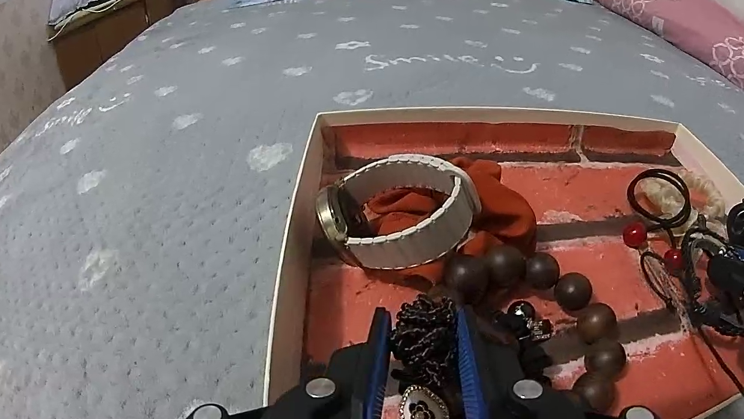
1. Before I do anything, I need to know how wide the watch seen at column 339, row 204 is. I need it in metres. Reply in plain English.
From the image, the width of the watch seen at column 339, row 204 is estimated at 0.070 metres.
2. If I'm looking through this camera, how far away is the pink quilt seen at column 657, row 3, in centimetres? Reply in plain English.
The camera sees the pink quilt seen at column 657, row 3 at a depth of 83.9 centimetres.
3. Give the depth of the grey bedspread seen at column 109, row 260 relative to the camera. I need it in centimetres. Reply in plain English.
From the viewpoint of this photo, the grey bedspread seen at column 109, row 260 is 18.6 centimetres away.
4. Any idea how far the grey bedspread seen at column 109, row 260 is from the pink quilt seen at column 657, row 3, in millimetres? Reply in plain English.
The pink quilt seen at column 657, row 3 lies at a distance from the grey bedspread seen at column 109, row 260 of about 1369 millimetres.
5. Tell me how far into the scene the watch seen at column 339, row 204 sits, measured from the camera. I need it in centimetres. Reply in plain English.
The estimated depth of the watch seen at column 339, row 204 from the camera is 17.3 centimetres.
